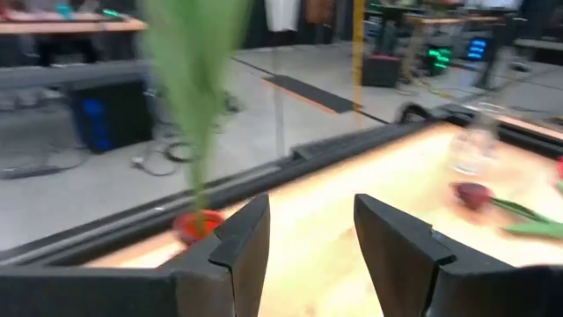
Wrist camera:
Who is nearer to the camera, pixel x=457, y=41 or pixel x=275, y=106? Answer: Pixel x=275, y=106.
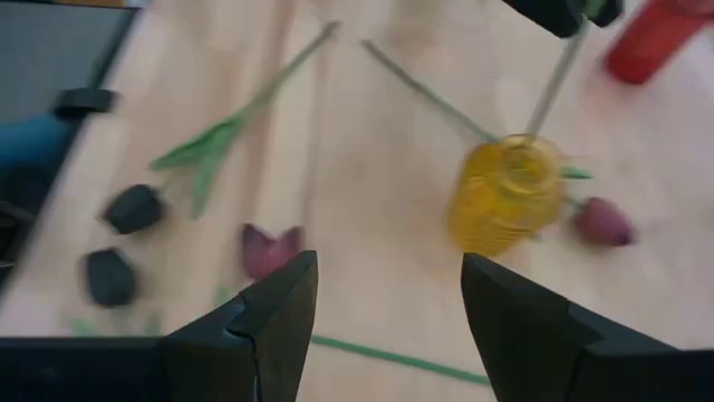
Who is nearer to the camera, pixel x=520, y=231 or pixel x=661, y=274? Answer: Pixel x=520, y=231.
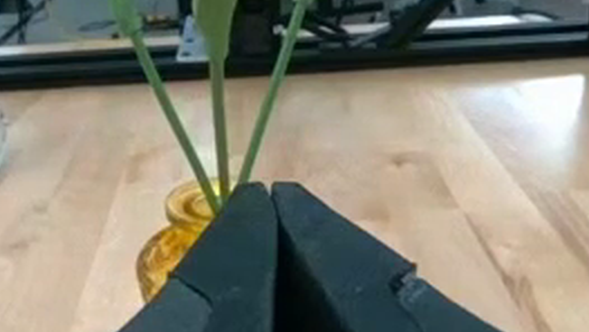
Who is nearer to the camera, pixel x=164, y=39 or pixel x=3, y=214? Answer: Pixel x=3, y=214.
